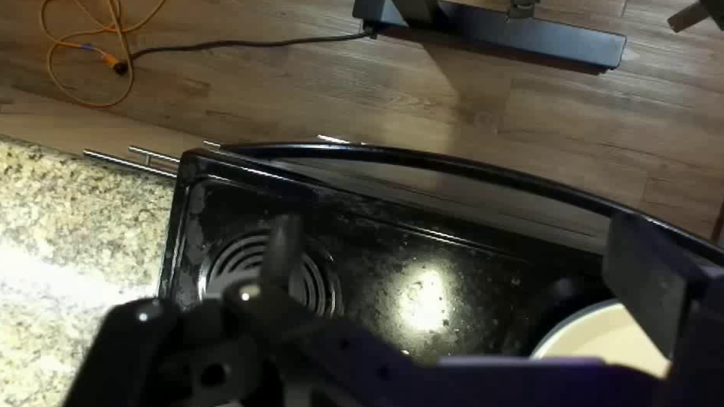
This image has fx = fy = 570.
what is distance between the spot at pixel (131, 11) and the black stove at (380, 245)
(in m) Straight line: 1.459m.
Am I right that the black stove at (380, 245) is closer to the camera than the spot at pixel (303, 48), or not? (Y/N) Y
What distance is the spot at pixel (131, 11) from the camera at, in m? It's roughly 1.747m from the lens.
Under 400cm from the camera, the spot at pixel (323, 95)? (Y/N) Y
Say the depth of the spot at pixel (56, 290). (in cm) Approximately 80.7cm.
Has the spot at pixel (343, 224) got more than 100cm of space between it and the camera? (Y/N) N
